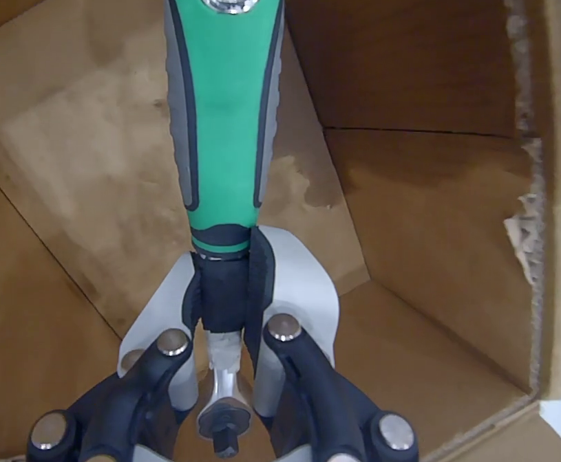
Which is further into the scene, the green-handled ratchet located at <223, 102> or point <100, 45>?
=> point <100, 45>
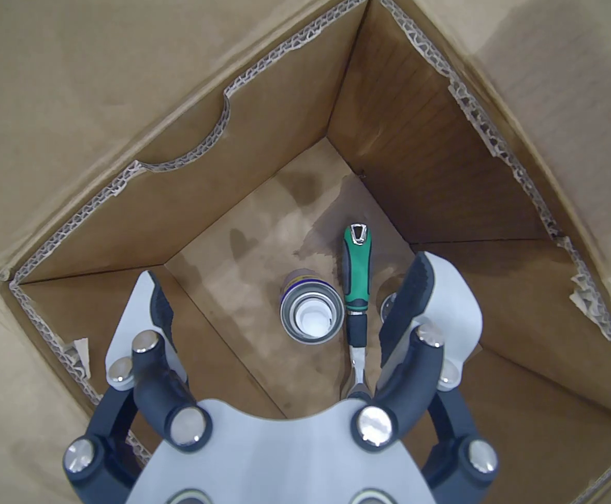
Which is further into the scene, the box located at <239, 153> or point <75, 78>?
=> box located at <239, 153>
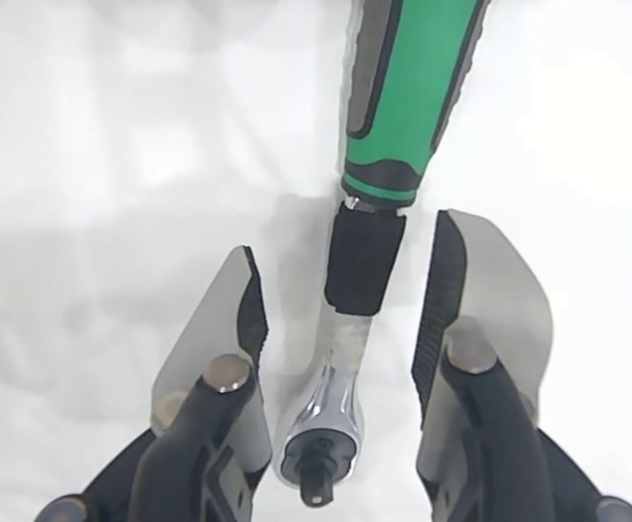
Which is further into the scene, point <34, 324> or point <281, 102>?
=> point <34, 324>
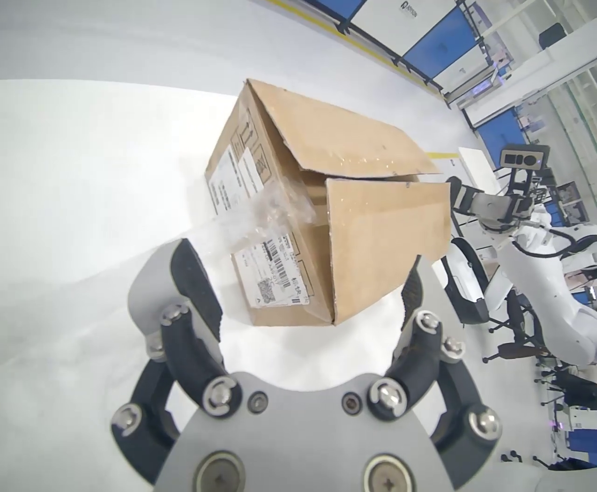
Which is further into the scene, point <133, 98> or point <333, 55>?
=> point <333, 55>
